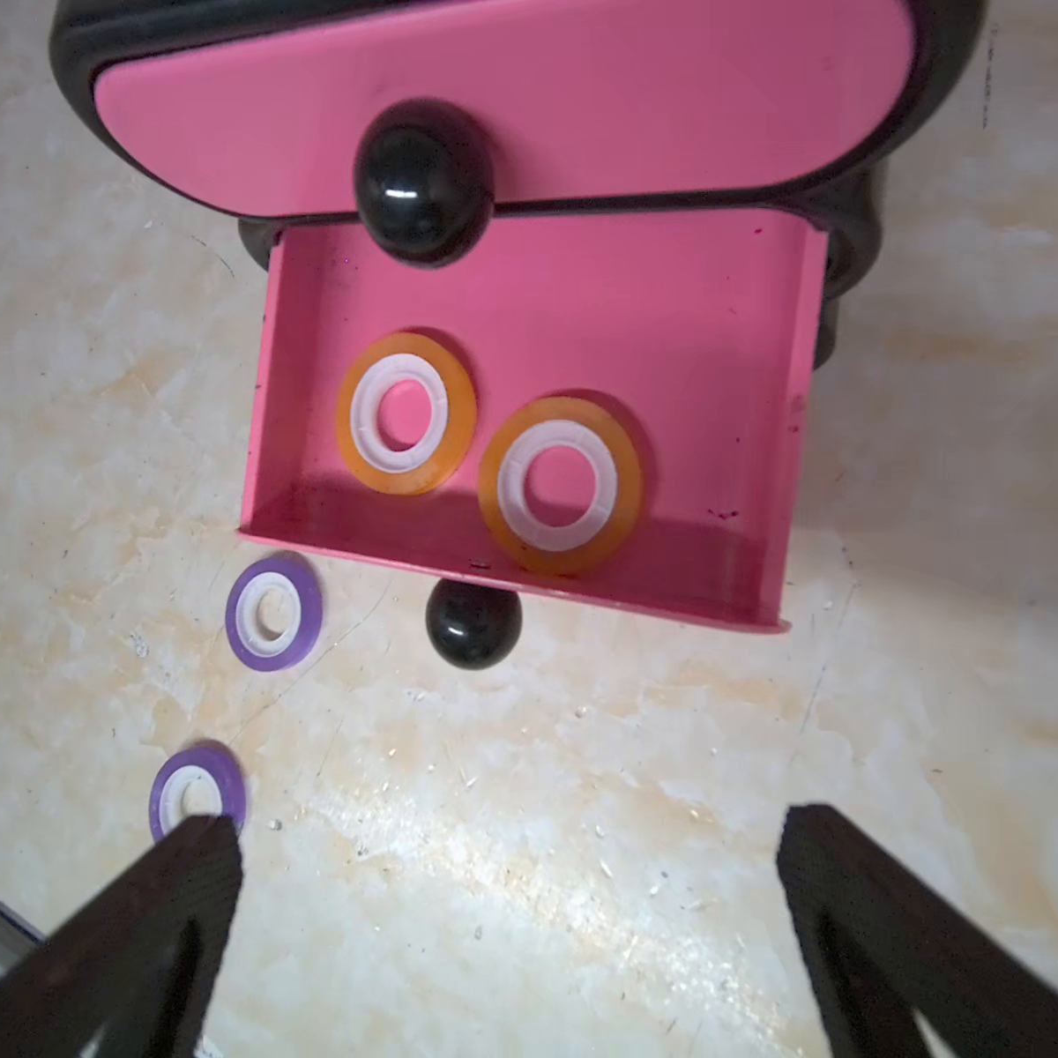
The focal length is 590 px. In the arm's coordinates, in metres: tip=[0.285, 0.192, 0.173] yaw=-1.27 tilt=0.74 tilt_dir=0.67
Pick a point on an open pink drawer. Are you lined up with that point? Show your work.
Open pink drawer: at (531, 302)
Where the gripper would land, going straight down: (630, 737)
Error right in the image ≈ -0.018 m
Error up in the image ≈ 0.143 m
Image right, in the arm's axes = (cos(yaw), sin(yaw)) = (cos(-1.27), sin(-1.27)) = (0.296, -0.955)
Image up, in the arm's axes = (-sin(yaw), cos(yaw)) = (0.955, 0.296)
Move = error right × image right + error up × image up = -0.018 × (0.296, -0.955) + 0.143 × (0.955, 0.296) = (0.131, 0.060) m
Goal = tip + move = (0.285, 0.192) + (0.131, 0.060) = (0.416, 0.252) m
Length of the move = √(0.131² + 0.060²) = 0.144 m
Lined up (within 0.02 m)? 0.144 ≥ 0.02, so no
